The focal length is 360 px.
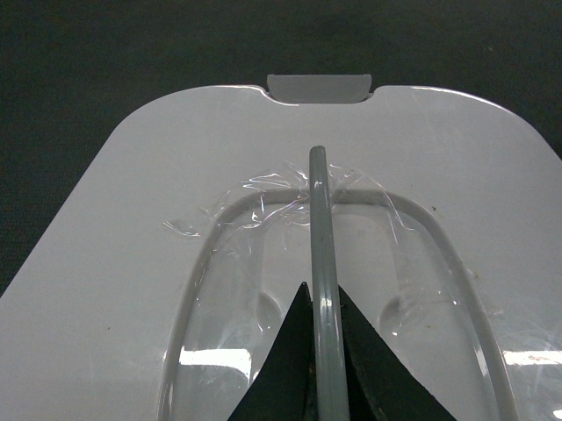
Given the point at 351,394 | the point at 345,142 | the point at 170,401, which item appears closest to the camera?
the point at 351,394

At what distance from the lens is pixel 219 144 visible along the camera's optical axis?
0.572 feet

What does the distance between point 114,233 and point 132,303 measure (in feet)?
0.120

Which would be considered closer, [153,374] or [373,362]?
[373,362]

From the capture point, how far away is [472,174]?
6.12 inches

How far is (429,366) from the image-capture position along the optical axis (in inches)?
4.12

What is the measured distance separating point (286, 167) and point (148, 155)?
0.069 m

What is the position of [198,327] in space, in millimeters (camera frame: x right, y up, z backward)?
(-29, -36, -115)

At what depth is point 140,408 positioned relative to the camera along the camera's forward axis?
0.098 metres

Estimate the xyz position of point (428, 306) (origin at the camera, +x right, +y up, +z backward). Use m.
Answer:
(0.047, -0.029, -0.116)

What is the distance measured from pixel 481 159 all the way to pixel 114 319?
0.544ft

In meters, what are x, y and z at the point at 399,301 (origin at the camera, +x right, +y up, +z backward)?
(0.038, -0.028, -0.119)

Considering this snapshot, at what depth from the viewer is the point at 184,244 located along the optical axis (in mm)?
133

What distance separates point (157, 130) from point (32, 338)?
116mm

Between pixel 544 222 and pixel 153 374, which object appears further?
pixel 544 222

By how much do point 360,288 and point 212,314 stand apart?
2.03 inches

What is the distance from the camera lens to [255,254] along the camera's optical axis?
0.439 ft

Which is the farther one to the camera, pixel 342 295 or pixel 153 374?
pixel 153 374

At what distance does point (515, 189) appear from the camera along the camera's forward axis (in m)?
0.149

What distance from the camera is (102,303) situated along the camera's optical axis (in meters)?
0.119

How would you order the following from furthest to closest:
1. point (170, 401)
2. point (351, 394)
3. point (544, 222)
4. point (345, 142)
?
1. point (345, 142)
2. point (544, 222)
3. point (170, 401)
4. point (351, 394)

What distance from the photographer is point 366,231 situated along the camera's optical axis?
0.458ft

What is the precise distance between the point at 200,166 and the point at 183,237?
43mm
